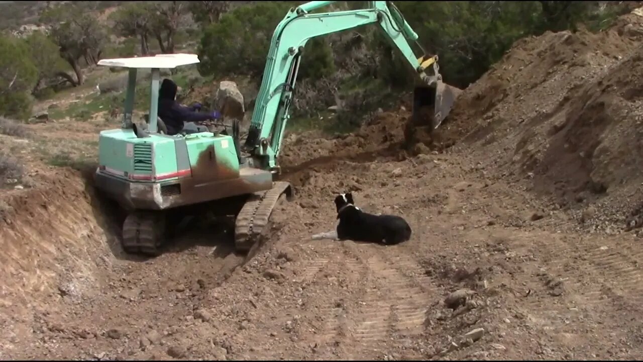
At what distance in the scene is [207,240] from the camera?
9711 millimetres

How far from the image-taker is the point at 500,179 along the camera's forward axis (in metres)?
10.5

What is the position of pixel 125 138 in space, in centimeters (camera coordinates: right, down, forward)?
(-232, -51, 873)

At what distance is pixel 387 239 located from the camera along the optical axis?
826 centimetres

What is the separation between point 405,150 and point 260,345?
8.16 meters

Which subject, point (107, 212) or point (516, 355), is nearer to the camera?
point (516, 355)

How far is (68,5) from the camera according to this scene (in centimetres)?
3519

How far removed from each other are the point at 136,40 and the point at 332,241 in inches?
997

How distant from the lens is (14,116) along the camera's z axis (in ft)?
50.3

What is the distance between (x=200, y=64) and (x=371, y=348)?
52.2ft

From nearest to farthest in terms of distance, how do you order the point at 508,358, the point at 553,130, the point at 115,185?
1. the point at 508,358
2. the point at 115,185
3. the point at 553,130

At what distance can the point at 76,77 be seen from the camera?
26.0m

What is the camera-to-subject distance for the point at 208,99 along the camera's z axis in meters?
17.6

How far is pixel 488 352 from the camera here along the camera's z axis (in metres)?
5.03

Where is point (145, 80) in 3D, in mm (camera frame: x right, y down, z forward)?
(-5154, -2934, 21594)

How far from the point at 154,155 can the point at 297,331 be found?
338 cm

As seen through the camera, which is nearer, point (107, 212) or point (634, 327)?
point (634, 327)

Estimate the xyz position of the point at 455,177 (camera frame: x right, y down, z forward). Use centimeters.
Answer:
(200, -6, 1103)

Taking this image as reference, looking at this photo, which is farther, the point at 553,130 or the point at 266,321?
the point at 553,130

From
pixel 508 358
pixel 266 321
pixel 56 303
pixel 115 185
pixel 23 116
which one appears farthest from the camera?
pixel 23 116

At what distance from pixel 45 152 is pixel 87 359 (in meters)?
5.47

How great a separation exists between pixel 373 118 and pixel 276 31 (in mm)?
5784

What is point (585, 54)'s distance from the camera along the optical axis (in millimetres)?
12891
